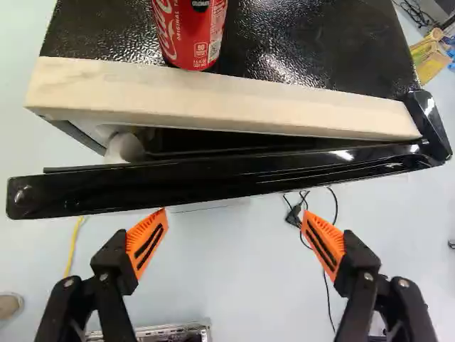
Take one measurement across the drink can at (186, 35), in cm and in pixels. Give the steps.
True size ≈ 5.9 cm
Opposite edges: (158, 35), (222, 35)
Apparent size = 222 - 158 = 64 px
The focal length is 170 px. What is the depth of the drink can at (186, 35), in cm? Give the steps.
Distance from the camera = focal length * true size / apparent size = 170 * 5.9 / 64 = 15.7 cm
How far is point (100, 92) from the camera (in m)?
0.15
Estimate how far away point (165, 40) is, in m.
0.16
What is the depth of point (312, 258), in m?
1.02
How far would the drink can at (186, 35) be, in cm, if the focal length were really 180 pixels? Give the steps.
Distance from the camera = focal length * true size / apparent size = 180 * 5.9 / 64 = 16.6 cm
